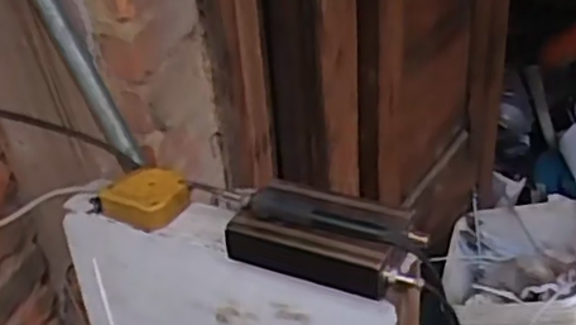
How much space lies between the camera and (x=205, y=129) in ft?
3.204

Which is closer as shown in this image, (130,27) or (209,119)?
(130,27)

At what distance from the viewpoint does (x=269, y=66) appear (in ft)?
3.309

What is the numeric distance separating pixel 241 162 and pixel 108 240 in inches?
12.35

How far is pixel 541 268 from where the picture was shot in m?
1.100

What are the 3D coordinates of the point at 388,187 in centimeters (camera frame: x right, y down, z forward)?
(16.6, 4.1, 120.9)

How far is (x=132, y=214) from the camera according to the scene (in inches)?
27.45

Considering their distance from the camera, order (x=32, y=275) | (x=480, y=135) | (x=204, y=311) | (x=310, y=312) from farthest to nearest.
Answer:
(x=480, y=135)
(x=32, y=275)
(x=204, y=311)
(x=310, y=312)

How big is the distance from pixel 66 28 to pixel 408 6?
526 mm

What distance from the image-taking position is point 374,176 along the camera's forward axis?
1172 millimetres

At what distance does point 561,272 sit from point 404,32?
16.89 inches

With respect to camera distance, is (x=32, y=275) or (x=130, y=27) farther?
(x=32, y=275)

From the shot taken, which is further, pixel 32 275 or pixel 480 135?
pixel 480 135

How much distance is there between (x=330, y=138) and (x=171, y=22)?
1.012 feet

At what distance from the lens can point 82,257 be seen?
0.769 metres

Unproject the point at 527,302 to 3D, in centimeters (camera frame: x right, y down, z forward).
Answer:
(34.1, 19.9, 104.0)

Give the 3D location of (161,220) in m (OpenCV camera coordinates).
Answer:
(-0.119, 0.054, 0.698)

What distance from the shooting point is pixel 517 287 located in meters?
1.121

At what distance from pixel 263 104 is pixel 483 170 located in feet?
2.472

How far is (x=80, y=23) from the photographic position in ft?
2.540

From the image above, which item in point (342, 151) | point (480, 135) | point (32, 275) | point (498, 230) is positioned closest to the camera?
point (32, 275)

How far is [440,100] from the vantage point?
1293mm

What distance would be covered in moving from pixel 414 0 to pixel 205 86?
0.341 meters
